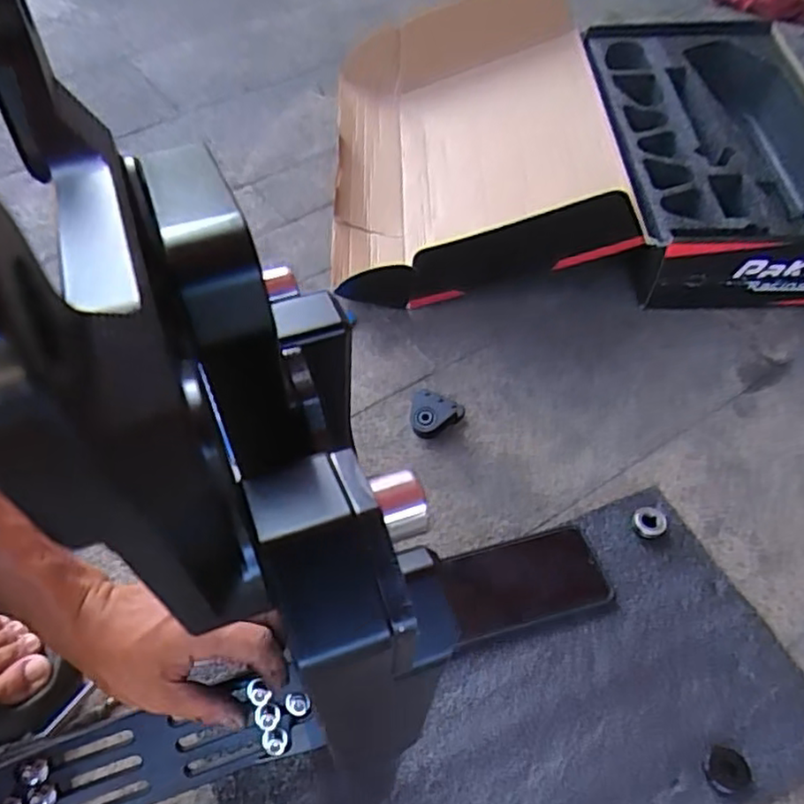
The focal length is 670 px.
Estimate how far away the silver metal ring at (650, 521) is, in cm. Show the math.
Edges: (631, 522), (668, 522)
Actual span: about 3.2 cm
Span in pixels = 668 - 631 = 37 px
Distance = focal length * actual span / span in pixels = 670 * 3.2 / 37 = 57.9 cm
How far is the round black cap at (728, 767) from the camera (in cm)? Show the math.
Edges: (727, 745), (727, 796)
Actual span: about 3.6 cm
Span in pixels = 796 - 745 = 51 px
Distance = focal length * actual span / span in pixels = 670 * 3.6 / 51 = 47.3 cm
